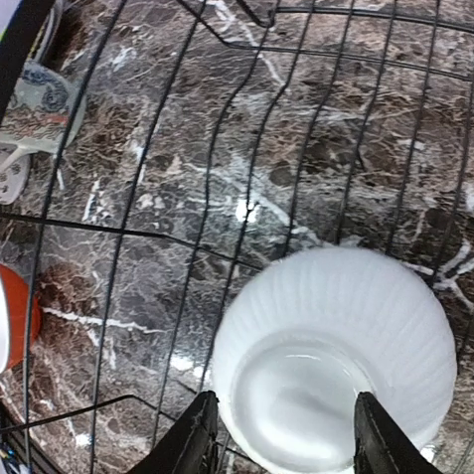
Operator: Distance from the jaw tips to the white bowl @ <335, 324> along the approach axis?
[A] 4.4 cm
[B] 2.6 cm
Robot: B
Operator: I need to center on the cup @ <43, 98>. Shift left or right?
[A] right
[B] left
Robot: B
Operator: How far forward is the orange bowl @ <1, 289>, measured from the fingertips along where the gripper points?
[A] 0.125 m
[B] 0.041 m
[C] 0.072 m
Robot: A
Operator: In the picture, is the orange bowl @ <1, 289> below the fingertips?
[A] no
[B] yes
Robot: A
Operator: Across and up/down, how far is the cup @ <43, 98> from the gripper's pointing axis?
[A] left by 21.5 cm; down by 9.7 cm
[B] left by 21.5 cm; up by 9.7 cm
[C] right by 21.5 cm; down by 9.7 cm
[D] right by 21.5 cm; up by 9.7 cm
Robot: B
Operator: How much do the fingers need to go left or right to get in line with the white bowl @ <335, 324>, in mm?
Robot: Right by 17 mm.
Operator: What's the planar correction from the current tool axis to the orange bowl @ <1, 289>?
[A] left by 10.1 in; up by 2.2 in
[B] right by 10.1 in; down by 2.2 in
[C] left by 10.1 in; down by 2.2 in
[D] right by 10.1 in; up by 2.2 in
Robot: C
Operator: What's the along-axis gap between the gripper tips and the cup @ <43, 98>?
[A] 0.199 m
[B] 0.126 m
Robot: A
